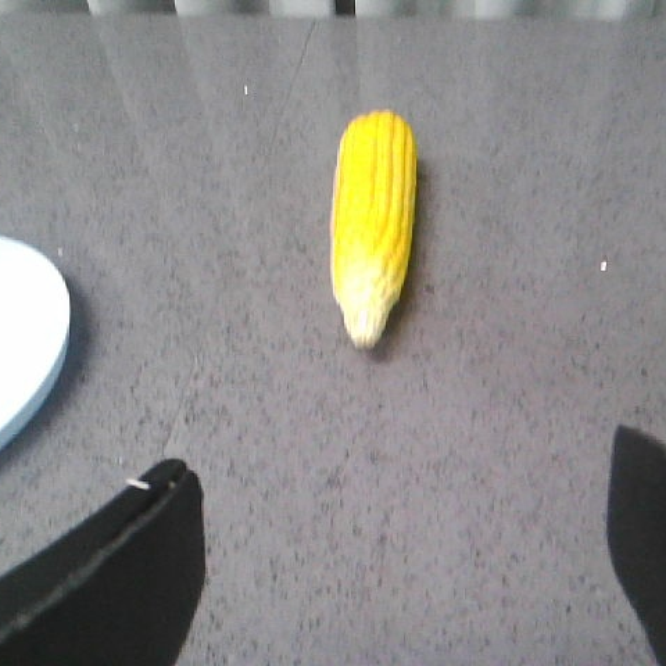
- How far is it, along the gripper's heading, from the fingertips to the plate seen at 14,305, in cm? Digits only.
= 26.8
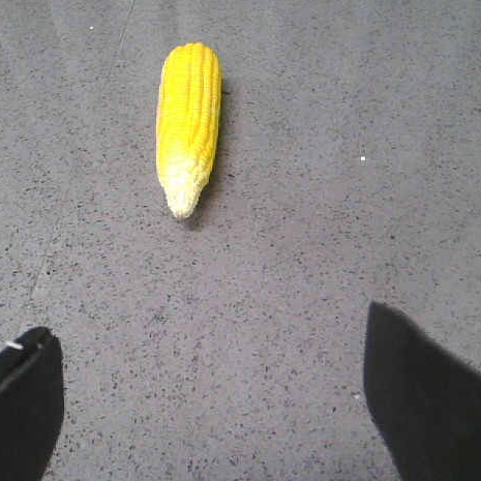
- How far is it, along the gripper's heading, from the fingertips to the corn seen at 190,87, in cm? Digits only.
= 30.8
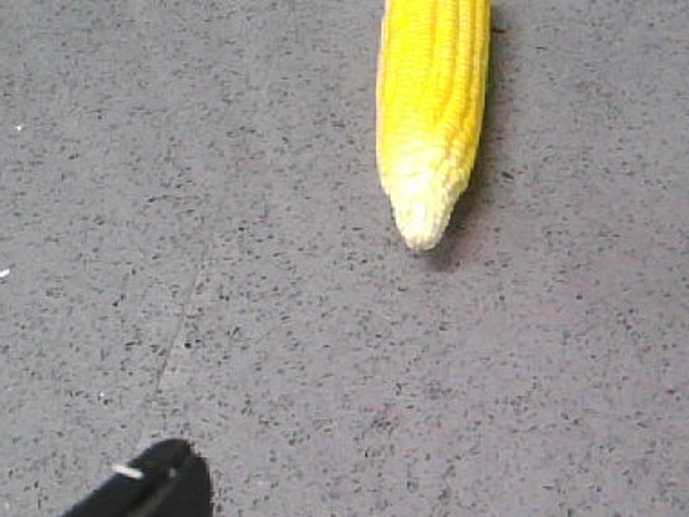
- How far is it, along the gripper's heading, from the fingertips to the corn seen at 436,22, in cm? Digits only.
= 30.8
